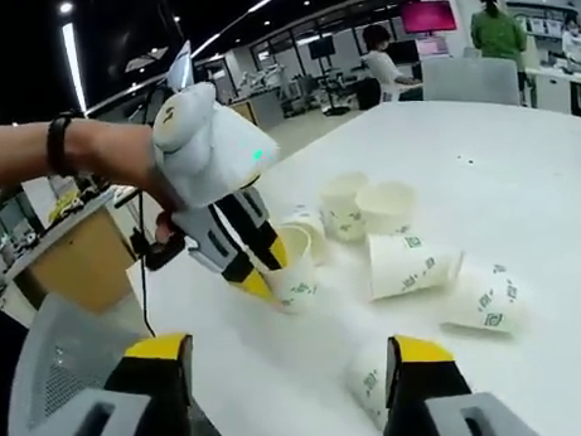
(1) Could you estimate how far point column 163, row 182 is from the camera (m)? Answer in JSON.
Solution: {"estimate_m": 0.193}
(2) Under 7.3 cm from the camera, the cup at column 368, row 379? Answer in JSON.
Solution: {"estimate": false}
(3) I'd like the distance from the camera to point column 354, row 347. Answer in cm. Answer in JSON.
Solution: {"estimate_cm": 23.7}
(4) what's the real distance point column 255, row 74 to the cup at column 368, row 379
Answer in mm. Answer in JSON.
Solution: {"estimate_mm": 5291}
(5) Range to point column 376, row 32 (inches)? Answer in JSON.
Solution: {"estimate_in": 64.5}
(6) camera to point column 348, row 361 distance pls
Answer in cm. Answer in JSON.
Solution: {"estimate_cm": 22.6}
